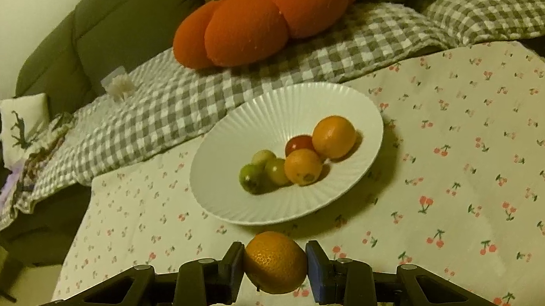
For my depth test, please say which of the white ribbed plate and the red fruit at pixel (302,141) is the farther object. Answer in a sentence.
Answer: Given the white ribbed plate and the red fruit at pixel (302,141), the farther one from the lens is the white ribbed plate.
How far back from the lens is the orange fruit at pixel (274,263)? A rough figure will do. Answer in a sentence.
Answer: The orange fruit at pixel (274,263) appears at a camera distance of 12 cm.
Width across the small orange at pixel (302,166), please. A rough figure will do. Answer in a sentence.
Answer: For the small orange at pixel (302,166), the width is 4 cm.
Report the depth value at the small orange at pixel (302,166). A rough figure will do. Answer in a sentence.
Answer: From where the picture was taken, the small orange at pixel (302,166) is about 26 cm away.
